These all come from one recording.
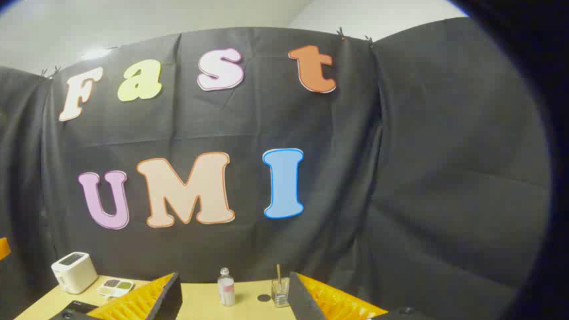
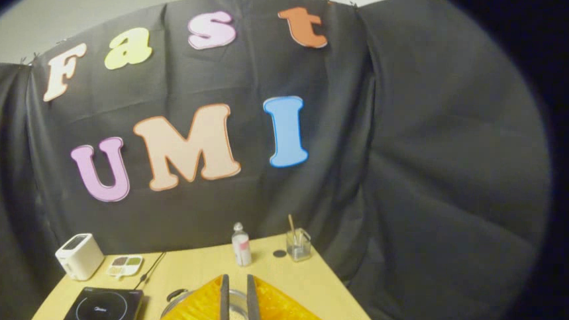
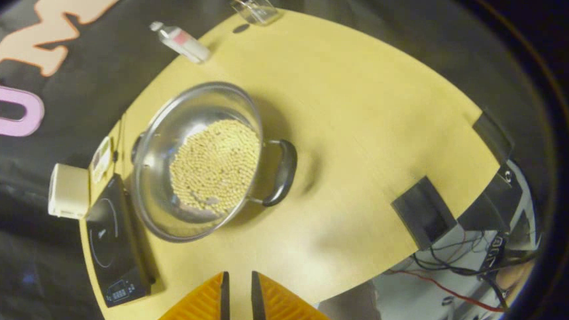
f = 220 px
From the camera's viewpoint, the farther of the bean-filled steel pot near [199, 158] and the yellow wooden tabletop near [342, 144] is the bean-filled steel pot.
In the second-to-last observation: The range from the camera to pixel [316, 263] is 69 cm.
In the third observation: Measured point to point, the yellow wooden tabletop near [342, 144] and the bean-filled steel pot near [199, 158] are 24 cm apart.
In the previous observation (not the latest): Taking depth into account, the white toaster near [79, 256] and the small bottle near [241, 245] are 69 cm apart.
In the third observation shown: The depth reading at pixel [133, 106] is 57 cm.
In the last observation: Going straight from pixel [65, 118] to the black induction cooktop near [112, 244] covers 53 cm.
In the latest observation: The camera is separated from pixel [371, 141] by 27 cm.
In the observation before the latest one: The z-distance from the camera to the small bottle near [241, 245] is 66 cm.
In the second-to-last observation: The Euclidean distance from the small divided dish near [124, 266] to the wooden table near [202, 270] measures 36 cm.
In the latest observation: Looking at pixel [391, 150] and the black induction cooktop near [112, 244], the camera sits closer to pixel [391, 150].
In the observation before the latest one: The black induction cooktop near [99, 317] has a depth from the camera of 25 cm.
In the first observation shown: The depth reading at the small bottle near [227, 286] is 60 cm.
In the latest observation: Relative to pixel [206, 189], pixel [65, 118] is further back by 9 cm.
